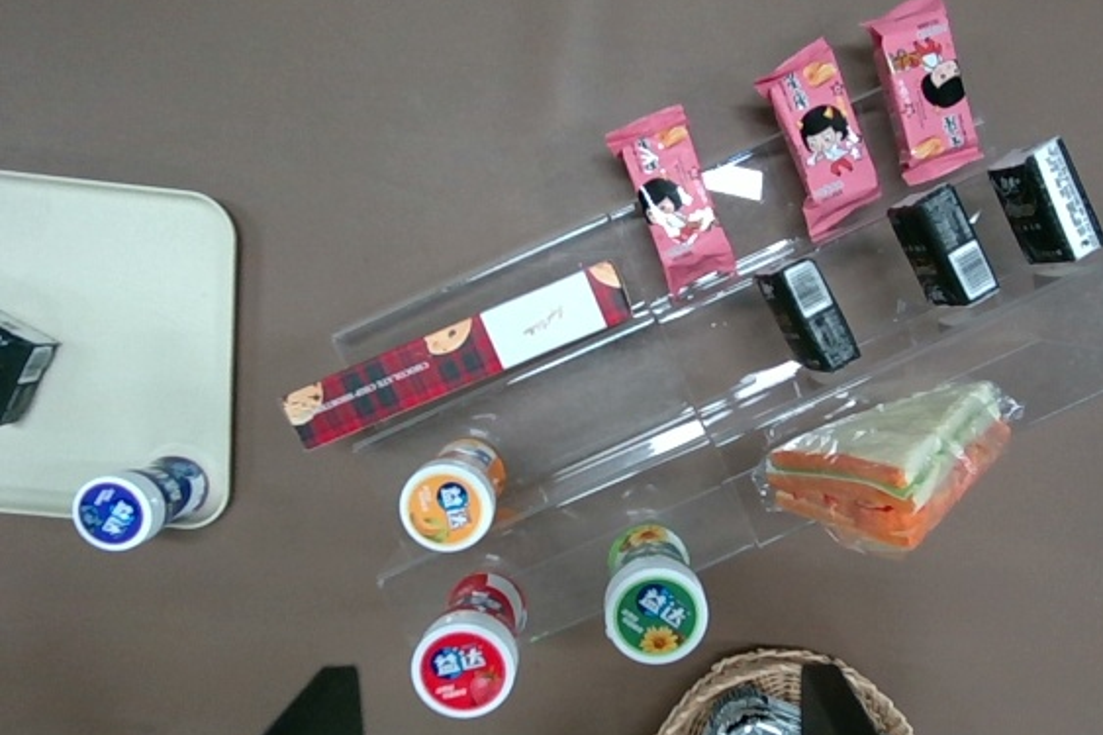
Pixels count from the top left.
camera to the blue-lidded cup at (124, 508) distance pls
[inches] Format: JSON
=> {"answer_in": 20.9}
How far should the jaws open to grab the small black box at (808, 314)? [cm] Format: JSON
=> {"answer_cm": 3.9}
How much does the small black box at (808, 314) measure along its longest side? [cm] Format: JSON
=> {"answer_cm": 7.0}
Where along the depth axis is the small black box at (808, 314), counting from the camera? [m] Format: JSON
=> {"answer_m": 0.466}
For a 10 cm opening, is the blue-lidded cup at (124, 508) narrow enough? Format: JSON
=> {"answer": true}
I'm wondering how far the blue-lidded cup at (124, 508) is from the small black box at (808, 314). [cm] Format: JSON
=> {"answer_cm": 49.1}
